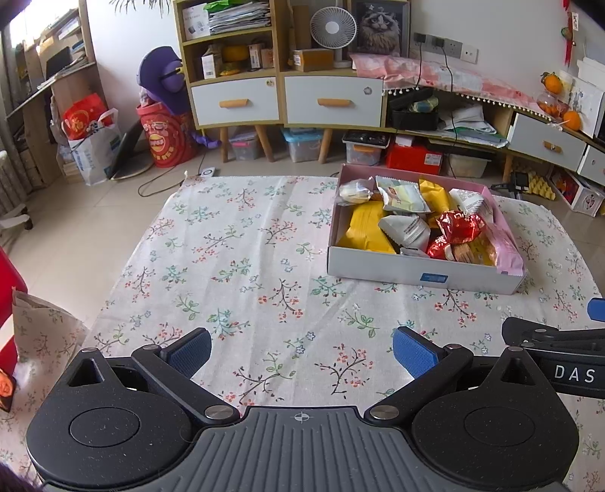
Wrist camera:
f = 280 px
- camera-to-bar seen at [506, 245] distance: 27.3 centimeters
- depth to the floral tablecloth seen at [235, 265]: 35.7 centimeters
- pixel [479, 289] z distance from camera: 29.8 centimeters
